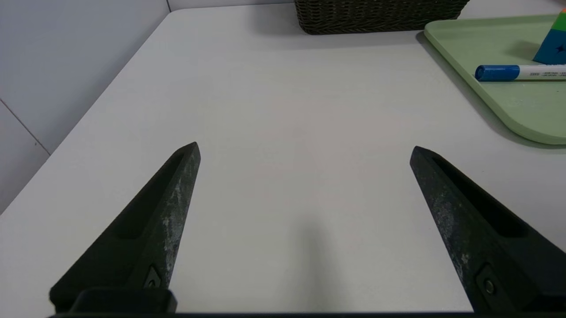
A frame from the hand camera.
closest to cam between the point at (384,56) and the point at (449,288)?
the point at (449,288)
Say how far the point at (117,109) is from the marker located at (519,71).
44.2 centimeters
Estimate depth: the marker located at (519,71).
30.1 centimeters
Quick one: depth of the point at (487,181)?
21.9 centimeters
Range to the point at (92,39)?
35.5 centimeters
